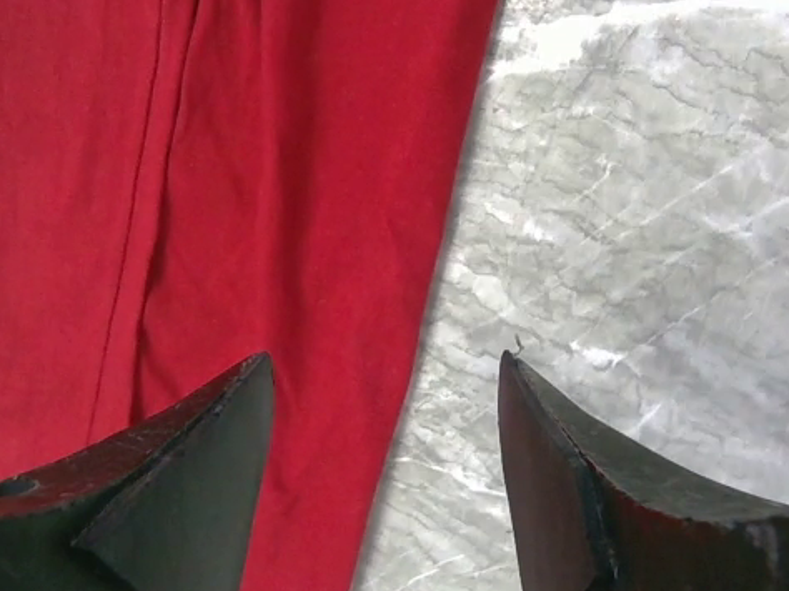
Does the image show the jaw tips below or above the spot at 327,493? above
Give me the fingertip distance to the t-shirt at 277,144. 4.5 inches
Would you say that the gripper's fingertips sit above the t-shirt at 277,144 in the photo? no
